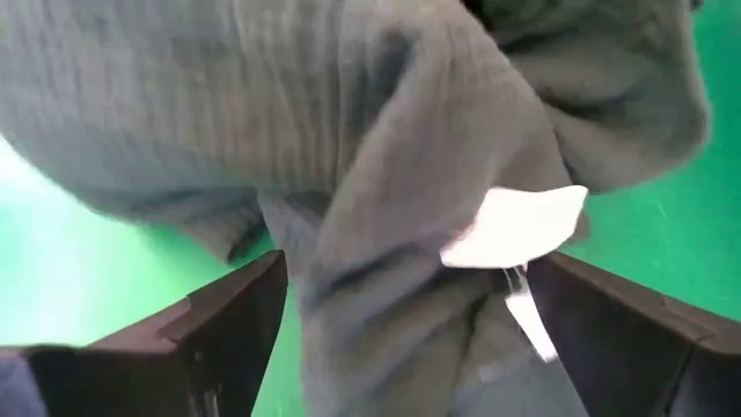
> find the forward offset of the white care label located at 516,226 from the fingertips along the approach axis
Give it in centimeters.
Only counting the approach direction, the white care label located at 516,226 is forward of the fingertip plane by 1.8 cm.
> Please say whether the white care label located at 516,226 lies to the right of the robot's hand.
yes
